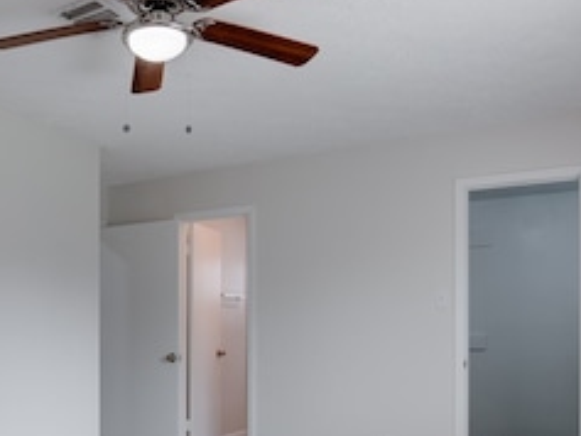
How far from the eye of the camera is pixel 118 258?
519 cm

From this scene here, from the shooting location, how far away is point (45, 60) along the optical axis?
2943 millimetres

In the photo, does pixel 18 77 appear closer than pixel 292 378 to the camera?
Yes

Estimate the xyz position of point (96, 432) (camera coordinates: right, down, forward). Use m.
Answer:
(-1.26, 1.41, 4.00)

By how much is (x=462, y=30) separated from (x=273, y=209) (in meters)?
2.07

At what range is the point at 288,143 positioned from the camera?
4523 millimetres

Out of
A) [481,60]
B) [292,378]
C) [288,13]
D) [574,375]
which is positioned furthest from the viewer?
[574,375]

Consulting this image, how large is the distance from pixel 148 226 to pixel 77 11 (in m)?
2.82

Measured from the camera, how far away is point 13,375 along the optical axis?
3.38m

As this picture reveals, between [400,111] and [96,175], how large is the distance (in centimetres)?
190

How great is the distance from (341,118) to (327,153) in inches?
27.1

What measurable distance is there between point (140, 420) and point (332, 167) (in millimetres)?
2378

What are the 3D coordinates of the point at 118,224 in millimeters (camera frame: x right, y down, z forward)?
(-1439, 47, 5351)

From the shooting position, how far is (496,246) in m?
6.76

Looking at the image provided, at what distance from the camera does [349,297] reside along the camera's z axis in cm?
457

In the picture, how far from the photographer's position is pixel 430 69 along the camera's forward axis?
11.4ft

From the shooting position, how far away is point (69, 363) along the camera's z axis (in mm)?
3851

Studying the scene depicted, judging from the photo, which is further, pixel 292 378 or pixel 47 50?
pixel 292 378

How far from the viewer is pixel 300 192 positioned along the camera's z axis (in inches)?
189

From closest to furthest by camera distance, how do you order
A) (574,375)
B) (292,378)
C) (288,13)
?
1. (288,13)
2. (292,378)
3. (574,375)

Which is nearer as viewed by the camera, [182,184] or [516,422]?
[182,184]

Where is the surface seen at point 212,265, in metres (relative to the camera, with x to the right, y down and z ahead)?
(-0.70, 0.42, 5.71)

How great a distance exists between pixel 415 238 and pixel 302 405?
1.33 meters
